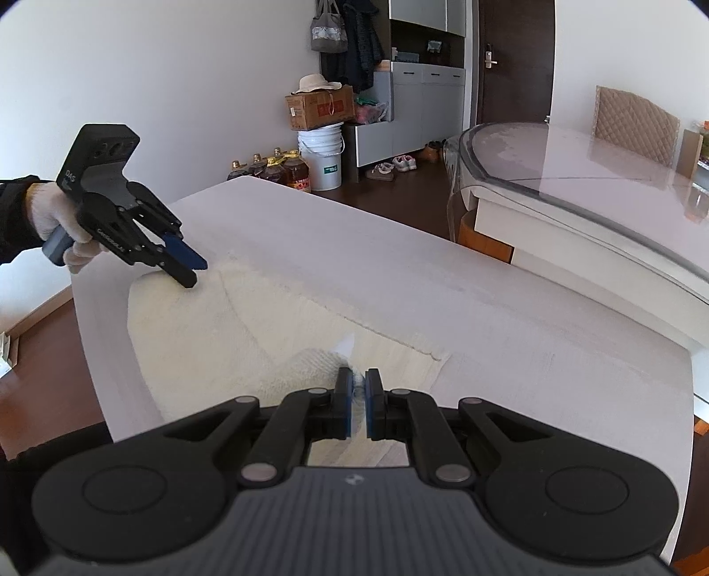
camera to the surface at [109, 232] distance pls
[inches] 9.2 inches.
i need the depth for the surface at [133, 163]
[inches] 55.2 inches.
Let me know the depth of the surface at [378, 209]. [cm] 196.8 centimetres.
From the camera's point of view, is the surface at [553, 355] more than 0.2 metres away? Yes.
